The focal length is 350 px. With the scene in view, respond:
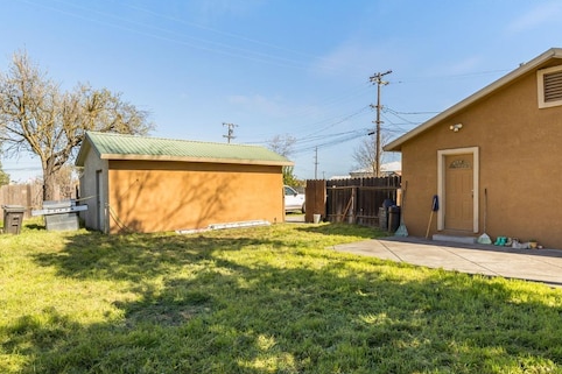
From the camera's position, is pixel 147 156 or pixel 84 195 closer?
pixel 147 156

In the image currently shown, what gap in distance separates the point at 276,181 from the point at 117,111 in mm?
12124

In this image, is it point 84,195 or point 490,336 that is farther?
point 84,195

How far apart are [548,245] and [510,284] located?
3895 millimetres

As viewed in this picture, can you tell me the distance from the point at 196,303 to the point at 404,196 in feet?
25.3

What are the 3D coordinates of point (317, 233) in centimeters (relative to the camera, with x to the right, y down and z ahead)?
(103, 135, 1036)

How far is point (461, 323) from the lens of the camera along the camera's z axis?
3529 millimetres

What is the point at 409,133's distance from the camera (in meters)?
9.79

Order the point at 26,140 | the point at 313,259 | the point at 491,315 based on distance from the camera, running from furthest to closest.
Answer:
the point at 26,140
the point at 313,259
the point at 491,315

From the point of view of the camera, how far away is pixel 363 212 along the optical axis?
12.9 m

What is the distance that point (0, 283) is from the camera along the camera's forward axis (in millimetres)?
4685

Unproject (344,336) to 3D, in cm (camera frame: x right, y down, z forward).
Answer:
(55, 133, 321)

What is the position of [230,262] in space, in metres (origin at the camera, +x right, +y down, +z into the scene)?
(-0.92, 1.35, 6.23)

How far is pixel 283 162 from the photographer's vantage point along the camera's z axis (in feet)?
46.1

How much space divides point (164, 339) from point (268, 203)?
10.8 meters

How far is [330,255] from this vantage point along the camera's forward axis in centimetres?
672

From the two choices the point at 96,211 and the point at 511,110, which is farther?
the point at 96,211

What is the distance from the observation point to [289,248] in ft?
24.9

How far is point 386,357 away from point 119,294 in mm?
3300

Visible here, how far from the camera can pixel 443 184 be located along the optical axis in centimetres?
953

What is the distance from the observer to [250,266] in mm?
5935

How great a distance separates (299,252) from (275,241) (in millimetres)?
1666

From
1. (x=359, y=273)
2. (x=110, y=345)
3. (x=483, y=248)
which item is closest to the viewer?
(x=110, y=345)
